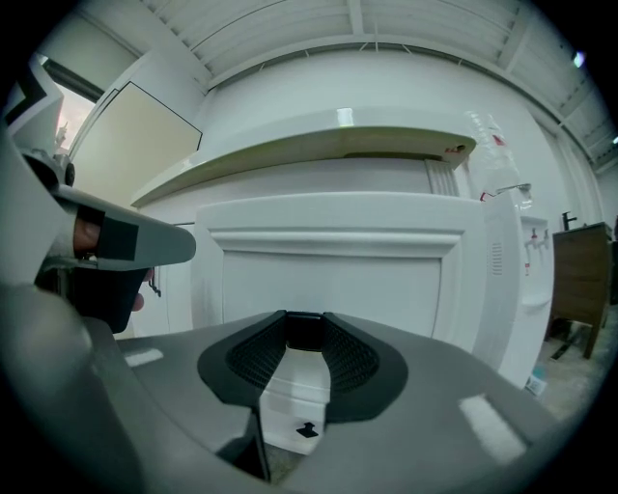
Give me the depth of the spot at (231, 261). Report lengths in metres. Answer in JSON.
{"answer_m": 0.145}
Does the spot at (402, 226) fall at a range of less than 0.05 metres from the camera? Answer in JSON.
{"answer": false}
